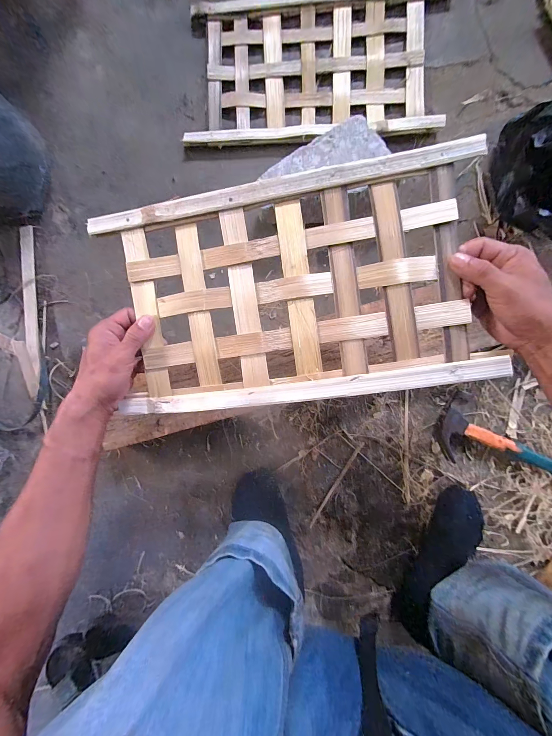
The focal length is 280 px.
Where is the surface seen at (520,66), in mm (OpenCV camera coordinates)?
(378, -466, 433)

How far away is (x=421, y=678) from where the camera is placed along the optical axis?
31.7cm

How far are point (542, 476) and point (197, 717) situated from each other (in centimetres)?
53.0

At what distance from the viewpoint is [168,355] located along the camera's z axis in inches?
12.58

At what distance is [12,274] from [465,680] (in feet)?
2.803

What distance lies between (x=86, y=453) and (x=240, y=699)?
245 millimetres

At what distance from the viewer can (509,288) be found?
0.254m

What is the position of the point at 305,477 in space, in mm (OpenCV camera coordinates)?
(51, 187, 477)

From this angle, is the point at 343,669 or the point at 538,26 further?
the point at 538,26

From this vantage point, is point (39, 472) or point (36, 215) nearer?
point (39, 472)

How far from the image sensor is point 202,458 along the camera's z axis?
0.491 m

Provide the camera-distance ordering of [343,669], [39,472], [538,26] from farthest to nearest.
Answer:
[538,26]
[343,669]
[39,472]

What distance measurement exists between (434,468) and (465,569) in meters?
0.134

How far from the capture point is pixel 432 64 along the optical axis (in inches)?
17.35

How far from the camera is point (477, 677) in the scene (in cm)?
30.5

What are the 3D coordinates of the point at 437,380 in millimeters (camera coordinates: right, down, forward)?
(165, 13, 286)

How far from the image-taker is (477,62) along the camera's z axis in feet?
1.433

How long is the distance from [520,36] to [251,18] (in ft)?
1.385

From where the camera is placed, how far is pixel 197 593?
229mm

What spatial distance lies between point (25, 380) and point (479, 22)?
0.933m

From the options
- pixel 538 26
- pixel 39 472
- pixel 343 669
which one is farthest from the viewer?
pixel 538 26

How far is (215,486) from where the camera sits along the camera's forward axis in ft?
1.606

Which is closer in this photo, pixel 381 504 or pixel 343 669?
pixel 343 669
